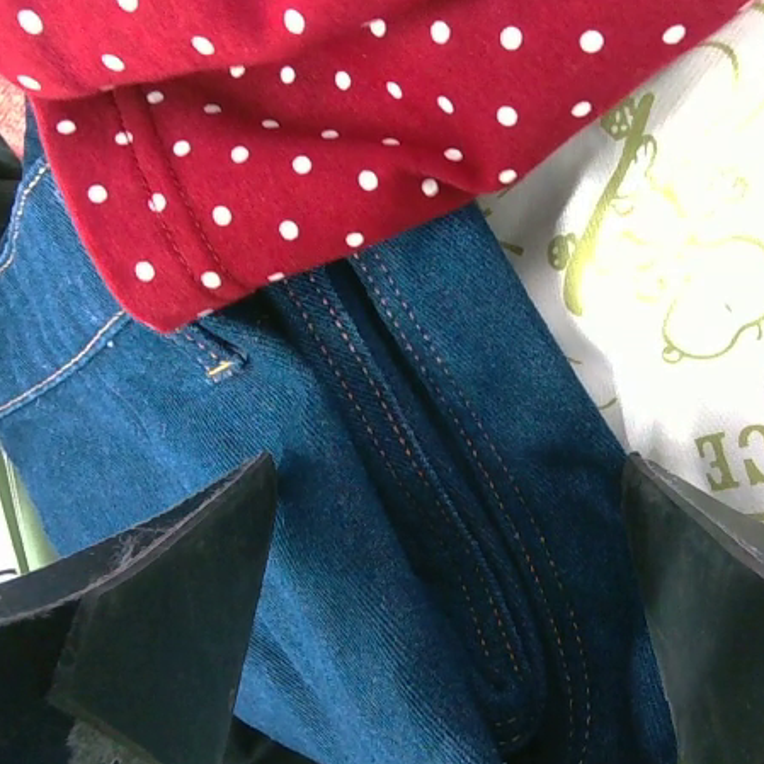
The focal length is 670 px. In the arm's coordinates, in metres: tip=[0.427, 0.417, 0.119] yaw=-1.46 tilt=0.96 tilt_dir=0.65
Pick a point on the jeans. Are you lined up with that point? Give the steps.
Jeans: at (450, 637)
Spot straight below the gripper: (447, 475)
Error right in the picture ≈ 0.005 m
Error up in the picture ≈ -0.034 m
Picture right, in the arm's axes = (cos(yaw), sin(yaw)) = (cos(-1.46), sin(-1.46)) = (0.111, -0.994)
Picture up, in the arm's axes = (-sin(yaw), cos(yaw)) = (0.994, 0.111)
Move = error right · picture right + error up · picture up = 0.005 · (0.111, -0.994) + (-0.034) · (0.994, 0.111) = (-0.033, -0.009) m
Target = tip + move = (0.427, 0.417) + (-0.033, -0.009) = (0.394, 0.408) m
Length of the move = √((-0.033)² + (-0.009)²) = 0.034 m
Lined up (within 0.02 m)? 0.034 ≥ 0.02, so no
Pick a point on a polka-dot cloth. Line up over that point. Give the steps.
Polka-dot cloth: at (249, 126)
Spot straight below the gripper: (447, 475)
Error right in the picture ≈ -0.015 m
Error up in the picture ≈ 0.070 m
Picture right, in the arm's axes = (cos(yaw), sin(yaw)) = (cos(-1.46), sin(-1.46)) = (0.111, -0.994)
Picture up, in the arm's axes = (-sin(yaw), cos(yaw)) = (0.994, 0.111)
Move = error right · picture right + error up · picture up = -0.015 · (0.111, -0.994) + 0.070 · (0.994, 0.111) = (0.068, 0.023) m
Target = tip + move = (0.427, 0.417) + (0.068, 0.023) = (0.495, 0.440) m
Length of the move = √(0.068² + 0.023²) = 0.072 m
Lined up before the move (within 0.02 m)? 0.072 ≥ 0.02, so no
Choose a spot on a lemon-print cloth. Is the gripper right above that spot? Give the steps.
Lemon-print cloth: at (759, 254)
Spot straight below the gripper: (447, 475)
Error right in the picture ≈ 0.061 m
Error up in the picture ≈ 0.047 m
Picture right, in the arm's axes = (cos(yaw), sin(yaw)) = (cos(-1.46), sin(-1.46)) = (0.111, -0.994)
Picture up, in the arm's axes = (-sin(yaw), cos(yaw)) = (0.994, 0.111)
Move = error right · picture right + error up · picture up = 0.061 · (0.111, -0.994) + 0.047 · (0.994, 0.111) = (0.053, -0.055) m
Target = tip + move = (0.427, 0.417) + (0.053, -0.055) = (0.480, 0.362) m
Length of the move = √(0.053² + (-0.055)²) = 0.076 m
Lined up (within 0.02 m)? 0.076 ≥ 0.02, so no
